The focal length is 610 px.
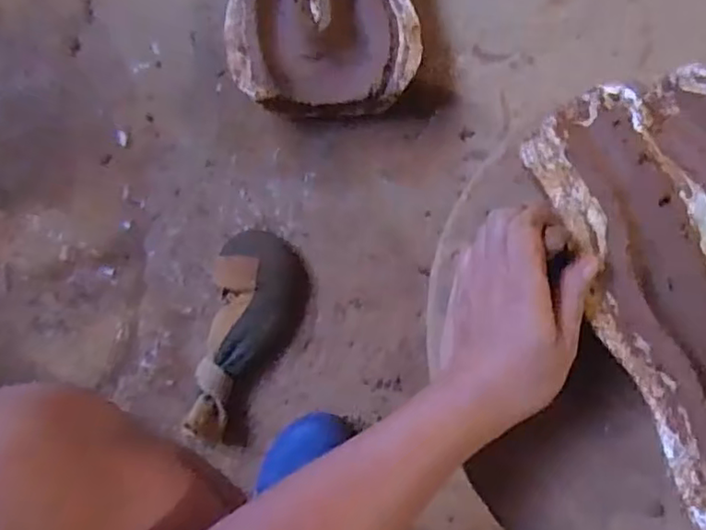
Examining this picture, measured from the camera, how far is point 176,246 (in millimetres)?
767

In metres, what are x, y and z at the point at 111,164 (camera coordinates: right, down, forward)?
(-0.291, -0.126, 0.779)

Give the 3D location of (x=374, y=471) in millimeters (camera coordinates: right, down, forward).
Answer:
(14, 114, 355)

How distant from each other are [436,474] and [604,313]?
15.5 centimetres

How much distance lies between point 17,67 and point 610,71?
758mm

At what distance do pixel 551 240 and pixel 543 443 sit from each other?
155 mm

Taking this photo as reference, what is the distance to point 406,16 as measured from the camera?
711 mm

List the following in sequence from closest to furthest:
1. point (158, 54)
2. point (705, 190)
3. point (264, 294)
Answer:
point (705, 190), point (264, 294), point (158, 54)

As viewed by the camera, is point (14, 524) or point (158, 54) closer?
point (14, 524)

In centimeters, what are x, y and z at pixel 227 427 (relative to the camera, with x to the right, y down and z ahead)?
(-13.5, 17.6, 72.1)

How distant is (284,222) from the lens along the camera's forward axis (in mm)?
760

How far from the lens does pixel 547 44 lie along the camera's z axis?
75.4 centimetres

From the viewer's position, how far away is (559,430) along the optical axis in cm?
44.0

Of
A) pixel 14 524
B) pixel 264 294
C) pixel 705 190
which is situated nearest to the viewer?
pixel 14 524

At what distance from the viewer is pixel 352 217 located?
0.751 metres

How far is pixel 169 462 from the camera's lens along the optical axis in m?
0.361

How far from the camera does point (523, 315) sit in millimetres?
382

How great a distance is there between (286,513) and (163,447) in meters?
0.081

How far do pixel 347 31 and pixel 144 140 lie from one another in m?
0.287

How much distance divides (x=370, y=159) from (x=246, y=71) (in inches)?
7.04

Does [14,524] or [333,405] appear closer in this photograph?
[14,524]

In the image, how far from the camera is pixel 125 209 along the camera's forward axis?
782mm
